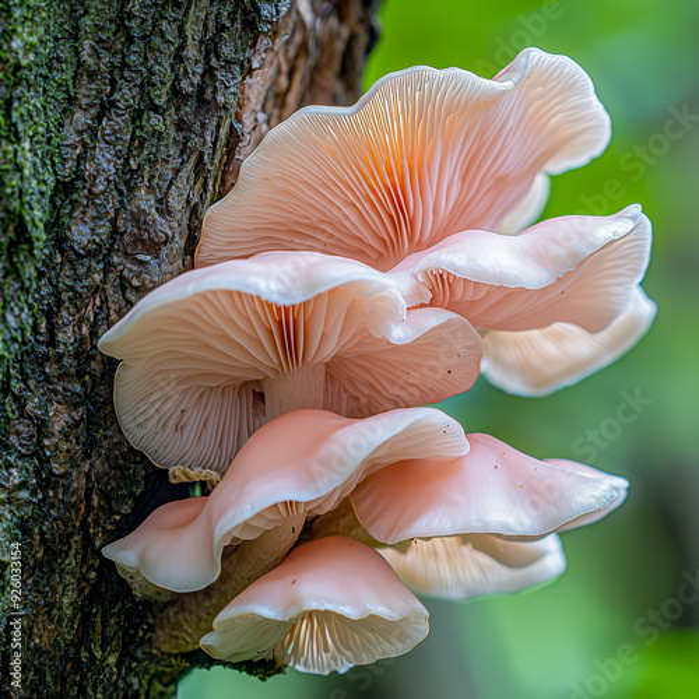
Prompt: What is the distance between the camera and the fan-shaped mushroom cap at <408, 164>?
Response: around 19.5 cm

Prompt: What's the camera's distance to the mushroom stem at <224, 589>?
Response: around 19.3 cm

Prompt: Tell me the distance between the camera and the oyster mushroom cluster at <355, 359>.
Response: around 20.0 cm

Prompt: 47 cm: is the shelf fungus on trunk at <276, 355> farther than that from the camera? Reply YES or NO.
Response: NO

